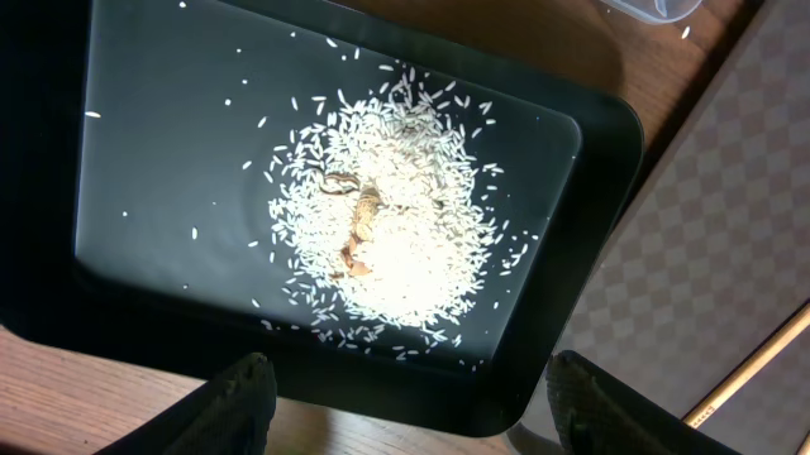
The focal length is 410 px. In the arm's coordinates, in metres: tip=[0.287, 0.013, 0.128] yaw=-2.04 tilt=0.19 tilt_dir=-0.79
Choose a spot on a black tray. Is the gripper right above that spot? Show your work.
Black tray: at (99, 266)
Spot straight below the gripper: (391, 224)
Offset right in the picture ≈ -0.162 m
Offset up in the picture ≈ -0.025 m
Picture right, in the arm's axes = (cos(yaw), sin(yaw)) = (cos(-2.04), sin(-2.04)) = (-0.452, -0.892)
Picture up, in the arm's axes = (-sin(yaw), cos(yaw)) = (0.892, -0.452)
Move = offset right × picture right + offset up × picture up = -0.162 × (-0.452, -0.892) + (-0.025) × (0.892, -0.452) = (0.051, 0.156) m
Target = tip + move = (0.287, 0.013) + (0.051, 0.156) = (0.338, 0.169) m
Distance to move = √(0.051² + 0.156²) = 0.164 m
Lined up (within 0.02 m)? 0.164 ≥ 0.02, so no
